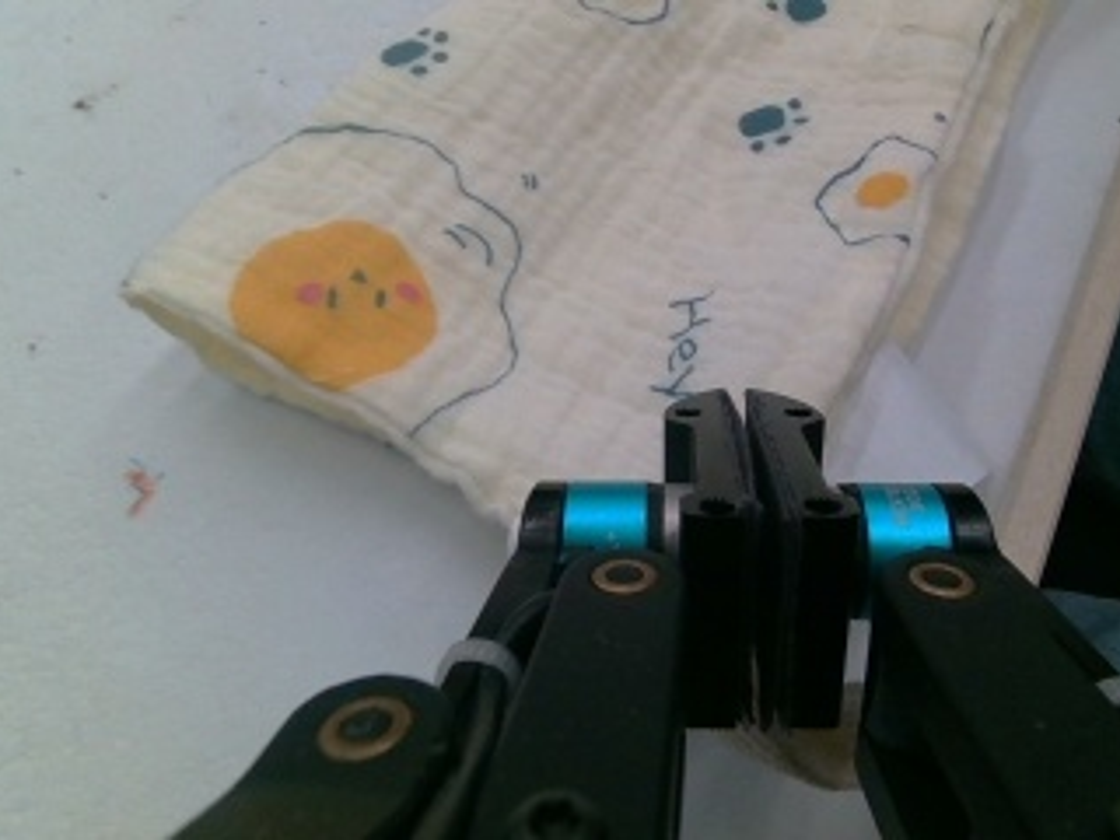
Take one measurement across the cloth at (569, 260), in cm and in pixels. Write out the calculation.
Physical size ~ 15.7 cm
Endpoints: (145, 260), (950, 260)
Size in the image = 950 - 145 = 805 px
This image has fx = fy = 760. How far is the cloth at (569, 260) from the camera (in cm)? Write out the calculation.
Distance from the camera = focal length * physical size / size in the image = 760 * 15.7 / 805 = 14.8 cm
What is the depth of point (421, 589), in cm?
13.3
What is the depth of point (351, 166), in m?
0.15
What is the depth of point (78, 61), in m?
0.23
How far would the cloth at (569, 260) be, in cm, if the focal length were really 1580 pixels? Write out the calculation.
Distance from the camera = focal length * physical size / size in the image = 1580 * 15.7 / 805 = 30.8 cm
